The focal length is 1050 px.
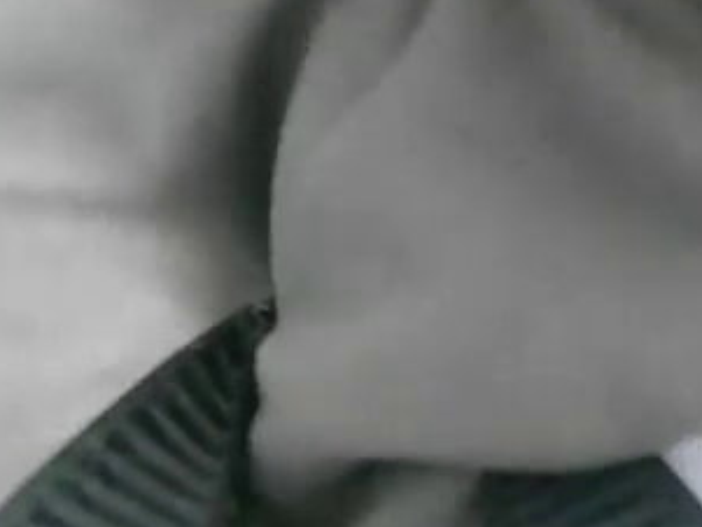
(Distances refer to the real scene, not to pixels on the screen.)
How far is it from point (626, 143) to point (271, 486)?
0.170 feet

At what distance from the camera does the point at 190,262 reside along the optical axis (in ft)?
0.455

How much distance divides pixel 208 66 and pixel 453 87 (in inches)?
1.17

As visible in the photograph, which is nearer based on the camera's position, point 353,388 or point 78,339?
point 353,388

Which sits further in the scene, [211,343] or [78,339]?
[78,339]

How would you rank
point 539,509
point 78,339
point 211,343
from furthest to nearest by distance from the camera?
point 78,339 → point 211,343 → point 539,509

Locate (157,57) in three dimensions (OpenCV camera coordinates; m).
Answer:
(-0.023, -0.024, 0.124)

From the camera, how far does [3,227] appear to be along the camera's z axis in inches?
5.58

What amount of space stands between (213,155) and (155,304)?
0.023 metres

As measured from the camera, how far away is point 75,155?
0.133m

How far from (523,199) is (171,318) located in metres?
0.053

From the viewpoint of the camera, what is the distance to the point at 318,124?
4.68 inches

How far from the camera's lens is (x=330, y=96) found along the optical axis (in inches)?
4.65

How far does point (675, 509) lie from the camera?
9.7 cm

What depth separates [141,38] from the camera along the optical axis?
0.405ft

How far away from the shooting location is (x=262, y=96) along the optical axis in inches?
4.97

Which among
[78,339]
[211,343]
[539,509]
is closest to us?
[539,509]

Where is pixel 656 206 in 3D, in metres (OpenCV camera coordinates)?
(0.033, -0.006, 0.110)

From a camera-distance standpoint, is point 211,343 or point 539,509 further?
point 211,343

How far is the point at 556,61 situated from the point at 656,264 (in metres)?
0.024

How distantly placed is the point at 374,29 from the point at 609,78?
0.026m

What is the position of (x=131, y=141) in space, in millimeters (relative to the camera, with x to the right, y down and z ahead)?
(-27, -15, 130)

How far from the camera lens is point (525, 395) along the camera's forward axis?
10.8cm
